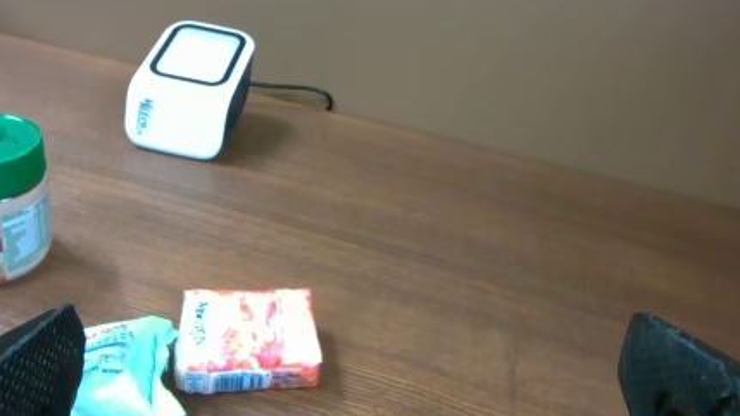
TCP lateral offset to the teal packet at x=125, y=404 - left 0.097 m
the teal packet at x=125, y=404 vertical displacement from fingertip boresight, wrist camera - down 0.132 m
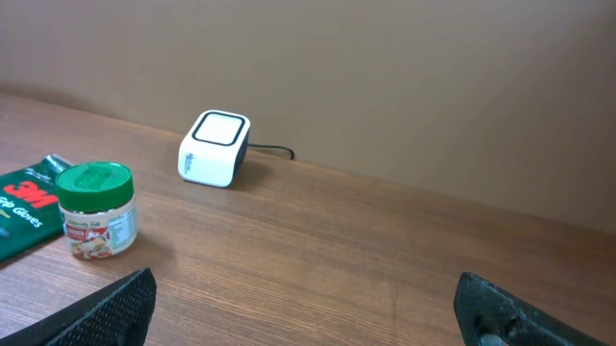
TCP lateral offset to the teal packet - left 0.296 m
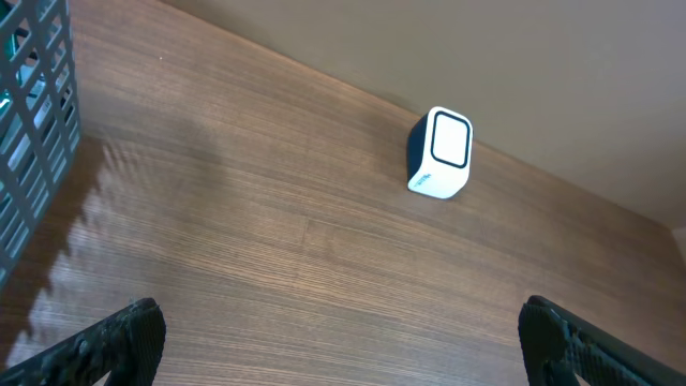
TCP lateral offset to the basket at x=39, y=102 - left 0.214 m
